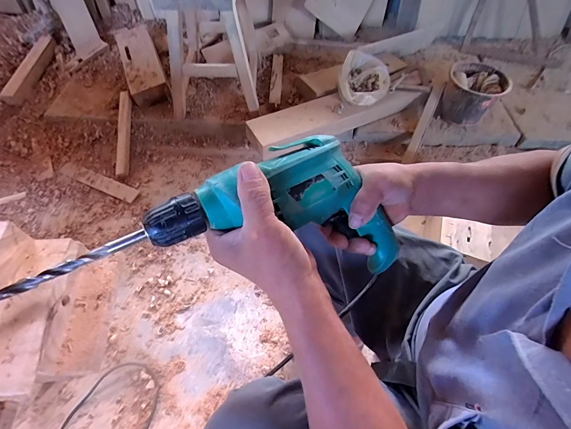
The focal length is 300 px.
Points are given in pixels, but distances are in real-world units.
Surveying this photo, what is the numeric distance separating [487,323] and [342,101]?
1033 mm

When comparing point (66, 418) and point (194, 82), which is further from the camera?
point (194, 82)

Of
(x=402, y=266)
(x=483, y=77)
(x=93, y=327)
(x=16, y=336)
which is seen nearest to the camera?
(x=16, y=336)

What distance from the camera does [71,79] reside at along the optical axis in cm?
139.8

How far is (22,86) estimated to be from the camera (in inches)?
53.85

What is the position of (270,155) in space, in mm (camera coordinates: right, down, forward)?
(-58, -228, 1171)

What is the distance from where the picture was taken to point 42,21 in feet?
4.89

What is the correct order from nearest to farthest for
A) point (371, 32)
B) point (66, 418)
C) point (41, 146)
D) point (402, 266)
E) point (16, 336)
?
1. point (16, 336)
2. point (402, 266)
3. point (66, 418)
4. point (41, 146)
5. point (371, 32)

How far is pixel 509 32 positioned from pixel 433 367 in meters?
2.21

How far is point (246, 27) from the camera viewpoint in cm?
121.3

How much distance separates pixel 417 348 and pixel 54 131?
1.51m

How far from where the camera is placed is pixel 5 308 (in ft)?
0.77

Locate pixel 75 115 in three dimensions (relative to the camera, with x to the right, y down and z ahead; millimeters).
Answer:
(-869, -409, 1258)

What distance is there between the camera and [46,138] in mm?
1253

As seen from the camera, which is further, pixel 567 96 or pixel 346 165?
pixel 567 96

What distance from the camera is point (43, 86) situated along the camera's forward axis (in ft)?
4.57

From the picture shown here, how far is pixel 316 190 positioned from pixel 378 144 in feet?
3.63

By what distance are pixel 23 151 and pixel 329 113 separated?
1.23m

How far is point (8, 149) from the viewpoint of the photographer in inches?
48.53

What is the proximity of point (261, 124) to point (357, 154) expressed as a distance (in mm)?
472

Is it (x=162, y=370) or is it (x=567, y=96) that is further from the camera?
(x=567, y=96)

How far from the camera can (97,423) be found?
76.2 cm

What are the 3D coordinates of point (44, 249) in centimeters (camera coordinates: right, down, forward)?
(-20.8, 3.1, 26.2)
